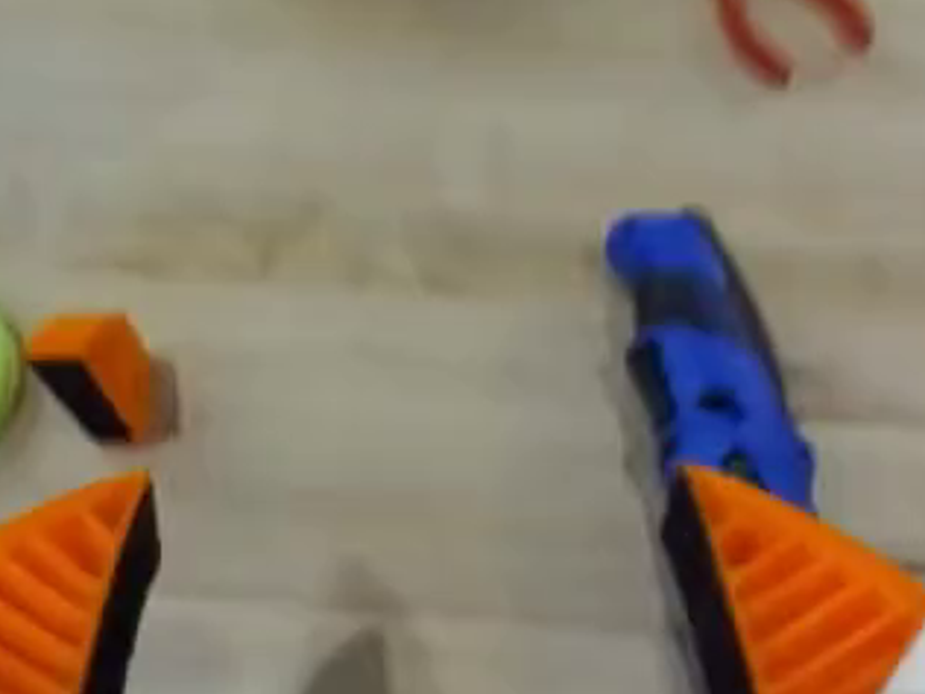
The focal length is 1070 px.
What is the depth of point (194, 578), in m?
0.405
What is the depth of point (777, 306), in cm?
44.5
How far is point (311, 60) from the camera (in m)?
0.495
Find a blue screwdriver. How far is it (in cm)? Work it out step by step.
Pixel: (706, 367)
Endpoints: (640, 393), (769, 345)
Size in the image = sqrt((769 - 640)^2 + (393 - 345)^2) = 138 px
True size ≈ 5.0 cm
Depth = focal length * true size / size in the image = 1070 * 5.0 / 138 = 38.8 cm
